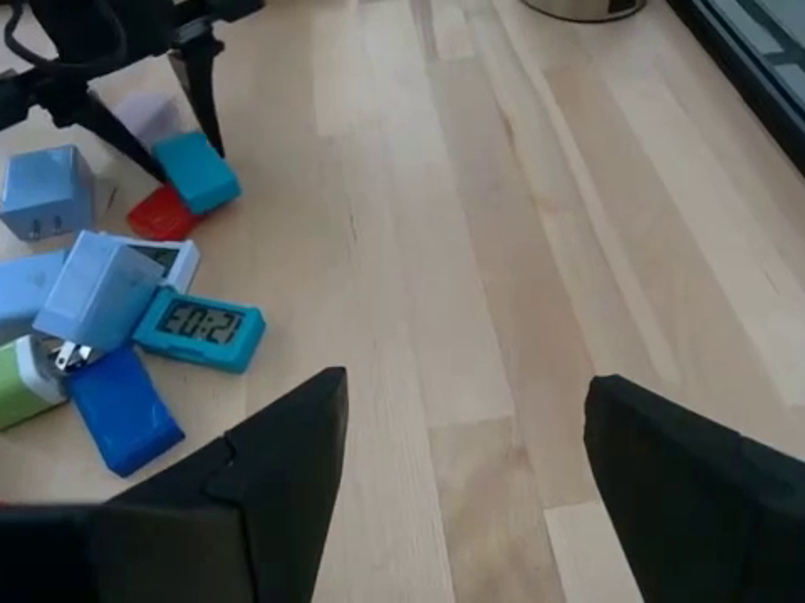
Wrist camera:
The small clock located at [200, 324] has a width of 3.8 cm.
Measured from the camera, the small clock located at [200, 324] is 30.4 cm away.
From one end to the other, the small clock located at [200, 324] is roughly 6.7 cm.
